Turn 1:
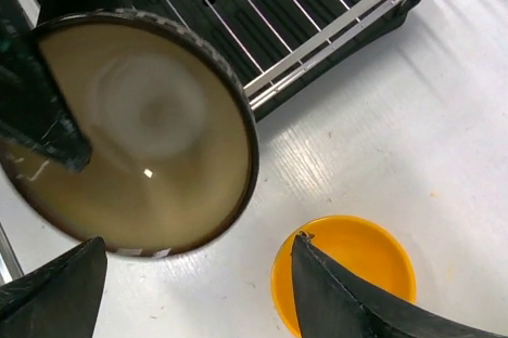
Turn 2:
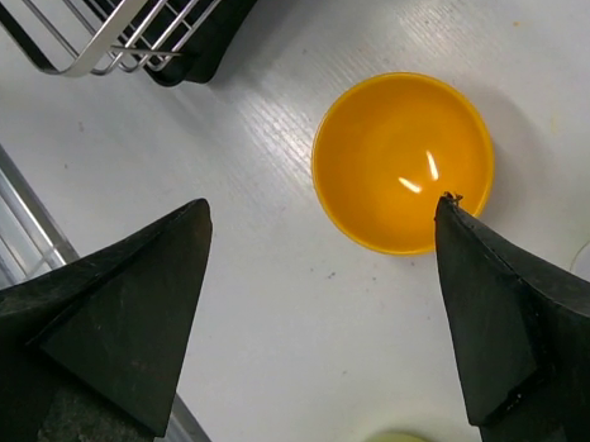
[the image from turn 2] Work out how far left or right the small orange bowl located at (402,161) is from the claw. 4.7 cm to the right to line up with the small orange bowl located at (402,161).
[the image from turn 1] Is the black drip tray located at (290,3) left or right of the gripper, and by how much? Close to 7.9 cm to the right.
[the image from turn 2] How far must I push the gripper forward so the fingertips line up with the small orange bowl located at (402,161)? 13.1 cm ahead.
